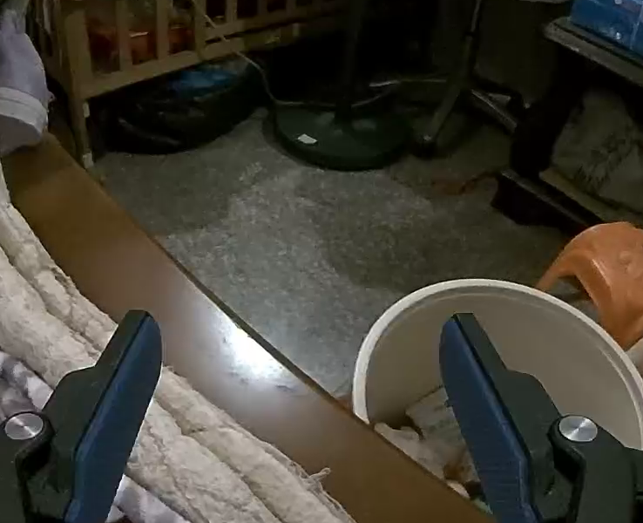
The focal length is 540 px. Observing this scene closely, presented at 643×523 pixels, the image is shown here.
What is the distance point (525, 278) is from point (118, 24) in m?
0.959

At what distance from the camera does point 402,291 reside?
0.980m

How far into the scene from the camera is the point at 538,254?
1.082 metres

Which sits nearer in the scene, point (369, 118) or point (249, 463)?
point (249, 463)

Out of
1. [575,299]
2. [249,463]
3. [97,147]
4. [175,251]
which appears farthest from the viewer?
[97,147]

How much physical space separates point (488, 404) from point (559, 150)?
3.546 feet

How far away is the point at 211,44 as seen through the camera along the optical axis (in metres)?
1.117

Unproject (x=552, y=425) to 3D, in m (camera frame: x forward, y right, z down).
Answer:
(0.080, 0.038, 0.028)

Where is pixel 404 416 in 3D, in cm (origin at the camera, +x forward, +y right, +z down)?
(57.6, 9.2, 17.3)

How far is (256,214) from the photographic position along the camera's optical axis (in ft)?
3.578

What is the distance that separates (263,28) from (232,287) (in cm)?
65.0

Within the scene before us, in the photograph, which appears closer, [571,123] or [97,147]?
[571,123]

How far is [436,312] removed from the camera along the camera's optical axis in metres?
0.478

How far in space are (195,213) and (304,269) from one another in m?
0.260

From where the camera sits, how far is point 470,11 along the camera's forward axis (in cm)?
122.7

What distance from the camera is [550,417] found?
0.084 metres

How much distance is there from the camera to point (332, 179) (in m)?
1.201

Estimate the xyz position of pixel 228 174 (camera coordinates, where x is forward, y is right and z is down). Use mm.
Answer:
(1170, -206, -191)

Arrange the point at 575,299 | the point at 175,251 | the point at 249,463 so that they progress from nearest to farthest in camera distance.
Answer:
the point at 249,463
the point at 575,299
the point at 175,251

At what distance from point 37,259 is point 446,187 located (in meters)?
1.059

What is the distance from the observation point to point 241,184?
1153 millimetres

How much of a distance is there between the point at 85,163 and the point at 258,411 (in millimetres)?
953

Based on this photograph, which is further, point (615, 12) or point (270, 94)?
point (270, 94)
